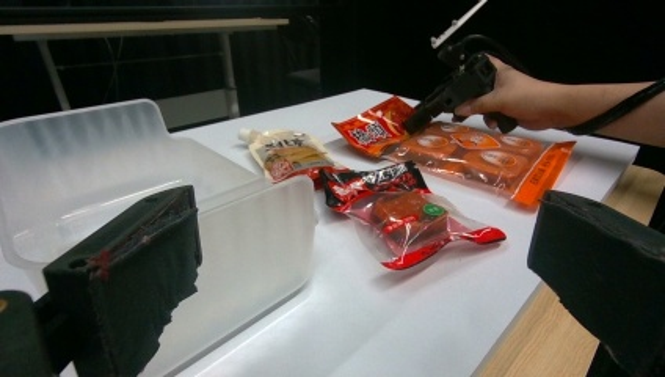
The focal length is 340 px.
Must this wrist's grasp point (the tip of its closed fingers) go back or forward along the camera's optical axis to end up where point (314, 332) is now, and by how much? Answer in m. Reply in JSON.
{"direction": "forward", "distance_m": 0.089}

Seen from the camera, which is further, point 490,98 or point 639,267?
point 490,98

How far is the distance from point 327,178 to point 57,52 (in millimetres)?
1784

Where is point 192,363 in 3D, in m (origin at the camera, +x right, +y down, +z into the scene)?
(-0.075, 0.094, 0.182)

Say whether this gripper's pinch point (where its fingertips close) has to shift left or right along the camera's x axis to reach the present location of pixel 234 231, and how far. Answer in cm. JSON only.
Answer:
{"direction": "left", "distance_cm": 5.6}

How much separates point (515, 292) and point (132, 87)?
2008mm

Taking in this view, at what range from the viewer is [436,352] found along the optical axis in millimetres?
191

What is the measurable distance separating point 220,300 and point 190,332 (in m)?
0.02

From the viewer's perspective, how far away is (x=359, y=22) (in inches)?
60.26

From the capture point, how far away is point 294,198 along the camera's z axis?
7.18 inches

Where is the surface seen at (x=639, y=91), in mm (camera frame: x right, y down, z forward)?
(318, -101, 351)

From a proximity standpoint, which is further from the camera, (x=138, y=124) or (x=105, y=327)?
(x=138, y=124)

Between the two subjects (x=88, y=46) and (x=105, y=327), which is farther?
(x=88, y=46)

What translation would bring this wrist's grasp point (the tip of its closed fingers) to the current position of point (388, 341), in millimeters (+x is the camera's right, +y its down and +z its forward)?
(23, 81, 84)

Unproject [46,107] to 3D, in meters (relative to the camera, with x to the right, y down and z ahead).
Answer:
(-1.319, -0.375, 1.555)

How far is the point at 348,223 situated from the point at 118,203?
0.726 ft

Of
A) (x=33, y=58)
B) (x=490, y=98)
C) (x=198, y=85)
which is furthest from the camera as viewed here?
(x=198, y=85)

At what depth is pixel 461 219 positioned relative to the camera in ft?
0.93

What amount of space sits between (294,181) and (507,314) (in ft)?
0.52

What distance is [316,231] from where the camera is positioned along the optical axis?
0.960 ft

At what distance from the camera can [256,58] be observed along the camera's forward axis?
93.73 inches

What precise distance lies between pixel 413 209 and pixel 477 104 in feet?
0.77

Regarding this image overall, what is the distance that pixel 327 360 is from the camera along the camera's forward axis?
0.19 metres

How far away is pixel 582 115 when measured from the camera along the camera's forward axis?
384 mm

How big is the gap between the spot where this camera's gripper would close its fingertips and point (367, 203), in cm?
18.9

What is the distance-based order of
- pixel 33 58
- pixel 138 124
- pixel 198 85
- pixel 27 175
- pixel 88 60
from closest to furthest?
pixel 27 175 → pixel 138 124 → pixel 33 58 → pixel 88 60 → pixel 198 85

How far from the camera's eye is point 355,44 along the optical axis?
61.70 inches
